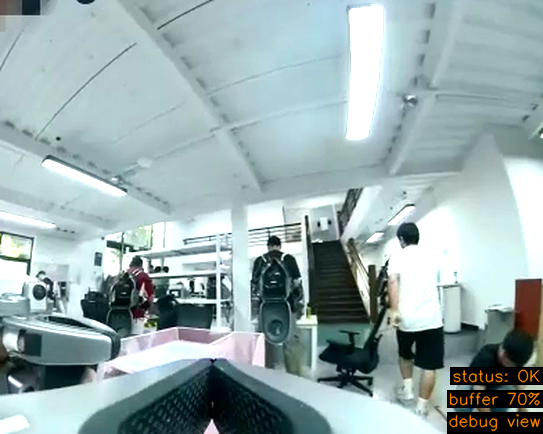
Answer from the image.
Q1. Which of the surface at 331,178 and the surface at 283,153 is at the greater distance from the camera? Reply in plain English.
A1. That's the surface at 331,178.

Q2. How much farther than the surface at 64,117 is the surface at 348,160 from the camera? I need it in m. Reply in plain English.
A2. It's 1.66 metres farther away.

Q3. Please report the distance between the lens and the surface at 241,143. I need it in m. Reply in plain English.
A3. Estimated at 2.57 metres.

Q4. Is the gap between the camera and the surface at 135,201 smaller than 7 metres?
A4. yes

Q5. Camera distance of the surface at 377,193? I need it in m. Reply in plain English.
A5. Its depth is about 3.79 metres.

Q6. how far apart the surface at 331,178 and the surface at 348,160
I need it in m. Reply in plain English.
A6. Close to 0.38 metres.

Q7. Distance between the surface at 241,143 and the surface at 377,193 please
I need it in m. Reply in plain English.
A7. 2.58 metres

